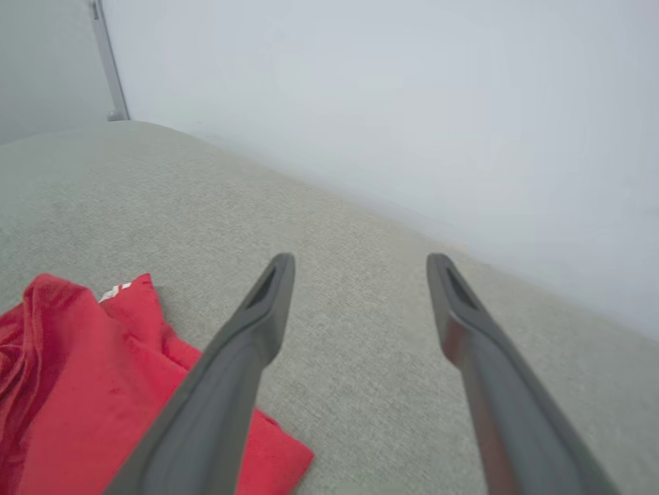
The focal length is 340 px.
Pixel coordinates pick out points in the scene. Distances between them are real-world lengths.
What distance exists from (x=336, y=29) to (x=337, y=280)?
1.486 feet

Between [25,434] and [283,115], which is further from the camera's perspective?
[283,115]

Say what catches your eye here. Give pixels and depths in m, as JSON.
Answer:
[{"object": "garment", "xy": [77, 372], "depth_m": 0.208}]

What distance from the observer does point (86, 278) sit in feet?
1.023

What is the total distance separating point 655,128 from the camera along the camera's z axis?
37.0 centimetres

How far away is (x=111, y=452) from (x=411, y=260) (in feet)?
0.985

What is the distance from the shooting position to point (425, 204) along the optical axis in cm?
59.9

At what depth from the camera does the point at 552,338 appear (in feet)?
0.992

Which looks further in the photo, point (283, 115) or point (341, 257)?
point (283, 115)

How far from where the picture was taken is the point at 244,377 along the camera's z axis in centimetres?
7.2

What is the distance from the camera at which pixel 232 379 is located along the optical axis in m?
0.069

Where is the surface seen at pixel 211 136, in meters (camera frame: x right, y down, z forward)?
(-0.300, -0.282, 0.871)

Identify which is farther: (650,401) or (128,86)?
(128,86)

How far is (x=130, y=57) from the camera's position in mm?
927

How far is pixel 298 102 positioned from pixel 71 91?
708 millimetres

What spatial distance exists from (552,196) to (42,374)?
0.591m

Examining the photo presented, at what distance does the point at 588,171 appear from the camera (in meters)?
0.432

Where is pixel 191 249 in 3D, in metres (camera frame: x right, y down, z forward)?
(-0.140, 0.002, 0.352)
